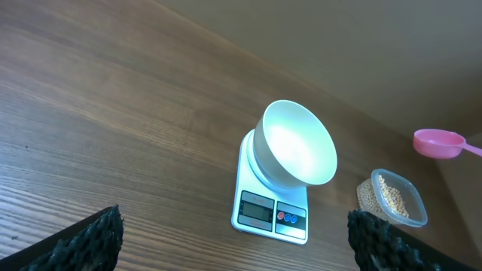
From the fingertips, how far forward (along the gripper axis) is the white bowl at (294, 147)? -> 370 millimetres more.
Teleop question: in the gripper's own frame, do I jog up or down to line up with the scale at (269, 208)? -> In the end effector's frame, the vertical direction toward the scale at (269, 208) is down.
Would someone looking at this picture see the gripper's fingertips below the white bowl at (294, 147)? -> Yes.
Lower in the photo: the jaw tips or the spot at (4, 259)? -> In the photo, the spot at (4, 259) appears lower than the jaw tips.
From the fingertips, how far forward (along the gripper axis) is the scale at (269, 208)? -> 254 millimetres more.
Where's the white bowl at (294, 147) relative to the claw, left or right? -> From what I can see, right.
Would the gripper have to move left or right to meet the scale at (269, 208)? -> For the scale at (269, 208), it's right.
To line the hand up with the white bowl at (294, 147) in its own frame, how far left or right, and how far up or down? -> The gripper should go 107 millimetres right and 169 millimetres down.
